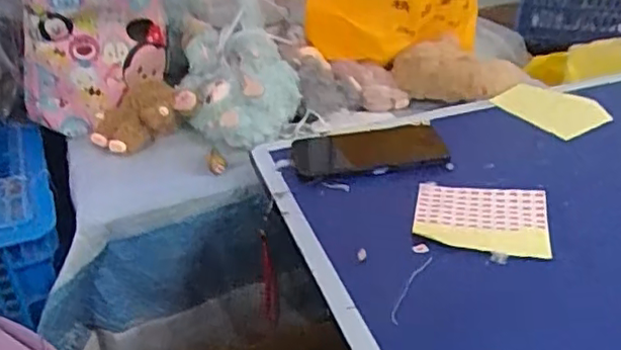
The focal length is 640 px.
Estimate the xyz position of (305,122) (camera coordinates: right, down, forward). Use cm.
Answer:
(-0.6, -6.5, 79.9)

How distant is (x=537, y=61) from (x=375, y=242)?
0.891 meters

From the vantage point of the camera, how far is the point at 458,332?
0.534 meters

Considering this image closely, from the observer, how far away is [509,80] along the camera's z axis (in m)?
0.809

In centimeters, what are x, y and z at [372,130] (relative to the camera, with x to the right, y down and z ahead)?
(7.0, -4.9, 71.9)

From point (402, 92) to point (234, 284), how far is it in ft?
1.072

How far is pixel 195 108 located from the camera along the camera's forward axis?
78.7cm

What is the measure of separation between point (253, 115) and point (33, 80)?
284 mm

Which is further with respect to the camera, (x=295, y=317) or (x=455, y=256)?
(x=295, y=317)

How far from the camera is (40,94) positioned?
0.797 metres

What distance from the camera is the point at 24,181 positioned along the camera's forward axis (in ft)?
2.350

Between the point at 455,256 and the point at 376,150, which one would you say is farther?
the point at 376,150

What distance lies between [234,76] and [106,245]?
25.3 cm

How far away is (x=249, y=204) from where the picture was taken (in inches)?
28.02

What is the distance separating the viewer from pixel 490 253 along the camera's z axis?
55.3cm

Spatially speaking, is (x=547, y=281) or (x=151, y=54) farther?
(x=151, y=54)

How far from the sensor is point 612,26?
1.703 meters

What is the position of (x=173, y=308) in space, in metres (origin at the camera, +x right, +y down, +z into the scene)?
(-0.161, 0.156, 0.751)

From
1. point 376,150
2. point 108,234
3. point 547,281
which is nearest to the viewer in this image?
point 547,281

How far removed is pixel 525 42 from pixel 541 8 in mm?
476

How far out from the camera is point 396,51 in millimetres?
832

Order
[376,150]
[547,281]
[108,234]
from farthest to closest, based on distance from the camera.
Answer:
[376,150] > [108,234] > [547,281]

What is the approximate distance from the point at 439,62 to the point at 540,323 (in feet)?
1.272
